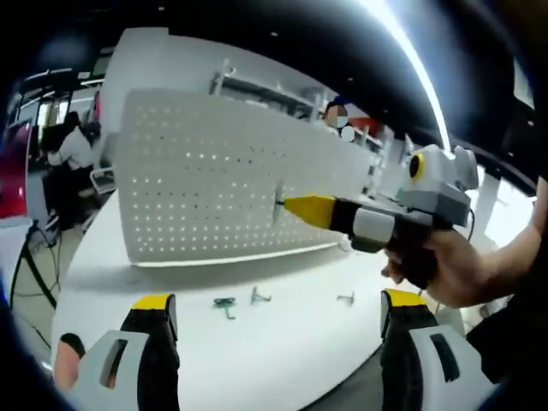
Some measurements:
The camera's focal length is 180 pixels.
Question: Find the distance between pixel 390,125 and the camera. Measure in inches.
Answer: About 151.9 inches.

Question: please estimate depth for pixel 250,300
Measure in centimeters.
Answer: About 34.5 centimeters.

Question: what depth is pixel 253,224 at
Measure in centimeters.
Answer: About 43.6 centimeters.

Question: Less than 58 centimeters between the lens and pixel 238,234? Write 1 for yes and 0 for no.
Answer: 1

